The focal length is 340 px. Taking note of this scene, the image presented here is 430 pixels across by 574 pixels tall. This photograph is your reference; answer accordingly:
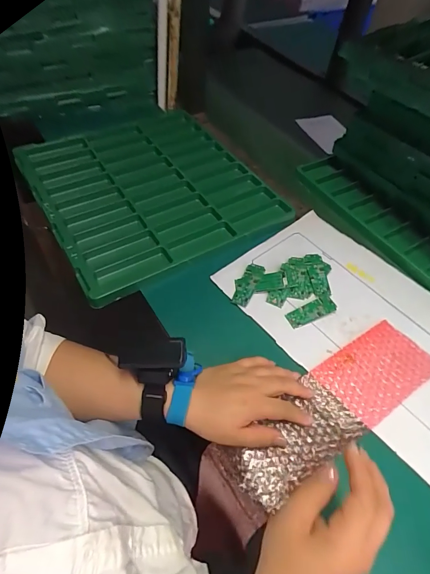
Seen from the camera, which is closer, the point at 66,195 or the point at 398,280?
the point at 398,280

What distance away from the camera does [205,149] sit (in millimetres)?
700

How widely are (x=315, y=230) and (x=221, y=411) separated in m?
0.36

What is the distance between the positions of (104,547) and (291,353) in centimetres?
29.0

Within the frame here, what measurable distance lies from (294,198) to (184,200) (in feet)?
0.66

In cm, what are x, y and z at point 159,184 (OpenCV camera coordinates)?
(-10.2, -18.7, 63.0)

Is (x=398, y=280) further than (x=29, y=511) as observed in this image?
Yes

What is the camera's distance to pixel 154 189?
62.0cm

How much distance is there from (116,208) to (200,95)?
1.998ft

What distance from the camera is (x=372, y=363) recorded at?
442 millimetres

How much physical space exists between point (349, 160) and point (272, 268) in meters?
0.30

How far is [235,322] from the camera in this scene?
0.47 meters

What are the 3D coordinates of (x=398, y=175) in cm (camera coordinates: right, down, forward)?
(30.8, -18.6, 57.7)

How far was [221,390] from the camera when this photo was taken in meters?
0.37

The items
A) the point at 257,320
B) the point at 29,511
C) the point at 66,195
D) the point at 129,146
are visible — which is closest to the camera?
the point at 29,511

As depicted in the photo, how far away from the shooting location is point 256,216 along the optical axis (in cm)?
58.1

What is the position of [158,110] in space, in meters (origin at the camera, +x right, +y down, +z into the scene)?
(-0.127, -0.396, 0.773)

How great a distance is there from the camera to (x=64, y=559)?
21.7cm

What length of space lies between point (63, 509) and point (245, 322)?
0.30 meters

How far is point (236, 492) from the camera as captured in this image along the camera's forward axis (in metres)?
0.36

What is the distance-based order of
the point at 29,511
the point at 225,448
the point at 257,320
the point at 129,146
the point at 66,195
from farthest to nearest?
the point at 129,146
the point at 66,195
the point at 257,320
the point at 225,448
the point at 29,511

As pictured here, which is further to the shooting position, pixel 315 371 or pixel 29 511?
pixel 315 371

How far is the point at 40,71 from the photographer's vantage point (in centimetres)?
69.5
